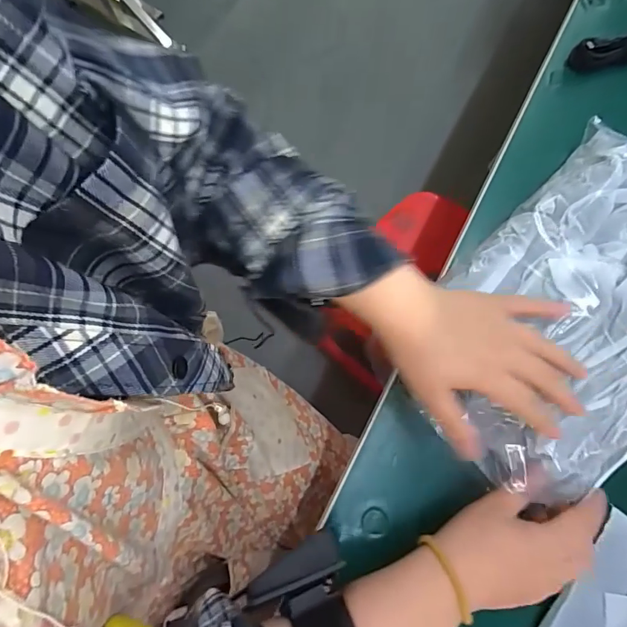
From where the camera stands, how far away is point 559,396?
28.3cm

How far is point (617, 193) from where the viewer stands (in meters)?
0.345

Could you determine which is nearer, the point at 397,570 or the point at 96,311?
the point at 96,311

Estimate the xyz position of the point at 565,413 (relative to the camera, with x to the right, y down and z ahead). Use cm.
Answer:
(18.3, 7.3, 29.4)

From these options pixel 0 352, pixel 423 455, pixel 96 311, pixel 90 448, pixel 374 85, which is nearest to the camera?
pixel 0 352

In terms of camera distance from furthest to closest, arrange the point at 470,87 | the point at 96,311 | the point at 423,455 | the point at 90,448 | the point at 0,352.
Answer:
the point at 470,87
the point at 423,455
the point at 90,448
the point at 96,311
the point at 0,352

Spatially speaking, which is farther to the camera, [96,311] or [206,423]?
[206,423]

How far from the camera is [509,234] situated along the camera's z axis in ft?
1.141

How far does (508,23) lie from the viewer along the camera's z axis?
1.370 m

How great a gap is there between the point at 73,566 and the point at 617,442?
37.6 cm

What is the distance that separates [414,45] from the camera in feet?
5.117

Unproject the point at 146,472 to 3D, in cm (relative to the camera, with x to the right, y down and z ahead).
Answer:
(-11.7, 11.2, 29.4)

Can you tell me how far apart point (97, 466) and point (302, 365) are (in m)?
0.870

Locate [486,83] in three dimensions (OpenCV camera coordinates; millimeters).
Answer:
(615, -812, 1453)

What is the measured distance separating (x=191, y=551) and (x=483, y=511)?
269 millimetres

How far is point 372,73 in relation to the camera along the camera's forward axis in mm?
1646

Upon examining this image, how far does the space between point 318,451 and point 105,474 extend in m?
0.323

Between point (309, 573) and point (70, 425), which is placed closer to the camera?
point (70, 425)

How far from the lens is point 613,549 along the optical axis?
317 mm

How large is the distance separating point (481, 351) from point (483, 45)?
1.554 m

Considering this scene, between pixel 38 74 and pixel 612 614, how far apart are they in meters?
0.490

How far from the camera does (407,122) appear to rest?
1.646m

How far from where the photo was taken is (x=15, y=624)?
0.588 ft
